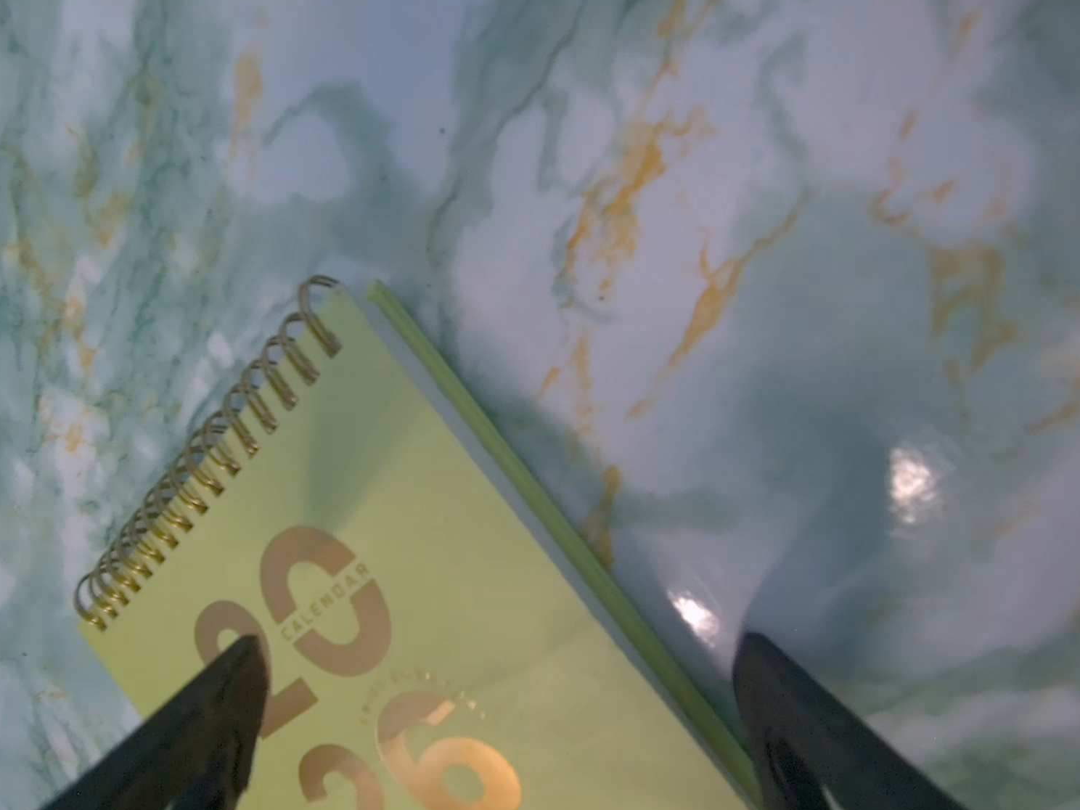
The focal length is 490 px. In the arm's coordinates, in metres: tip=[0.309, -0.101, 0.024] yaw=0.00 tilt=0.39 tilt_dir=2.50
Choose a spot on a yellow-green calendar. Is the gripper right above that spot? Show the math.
Yellow-green calendar: at (411, 474)
Spot straight below the gripper: (493, 654)
Error right in the image ~ -0.017 m
Error up in the image ~ 0.034 m
Image right, in the arm's axes = (cos(yaw), sin(yaw)) = (cos(0.00), sin(0.00)) = (1.000, 0.000)
Image up, in the arm's axes = (-sin(yaw), cos(yaw)) = (0.000, 1.000)
Move = error right * image right + error up * image up = -0.017 * (1.000, 0.000) + 0.034 * (0.000, 1.000) = (-0.017, 0.034) m
Goal = tip + move = (0.309, -0.101) + (-0.017, 0.034) = (0.292, -0.067) m
Length of the move = sqrt((-0.017)**2 + 0.034**2) = 0.038 m
Lined up (within 0.02 m)? 0.038 >= 0.02, so no
